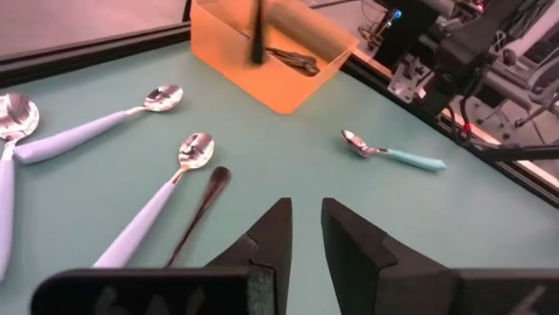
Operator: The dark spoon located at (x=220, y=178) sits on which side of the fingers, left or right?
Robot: Left.
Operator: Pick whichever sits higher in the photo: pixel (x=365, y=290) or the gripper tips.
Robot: The gripper tips.
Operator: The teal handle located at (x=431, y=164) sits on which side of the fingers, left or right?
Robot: Right.
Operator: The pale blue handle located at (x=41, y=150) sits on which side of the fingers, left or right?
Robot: Left.
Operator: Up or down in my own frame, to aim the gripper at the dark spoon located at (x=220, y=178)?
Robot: Down.
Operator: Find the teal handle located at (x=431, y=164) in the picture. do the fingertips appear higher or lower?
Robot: Lower.
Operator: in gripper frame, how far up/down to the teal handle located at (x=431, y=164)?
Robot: Down by 9.5 cm.
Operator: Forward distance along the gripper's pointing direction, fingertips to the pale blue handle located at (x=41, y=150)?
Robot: 10.2 cm.
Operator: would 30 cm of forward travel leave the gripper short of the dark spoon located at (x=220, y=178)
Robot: No.
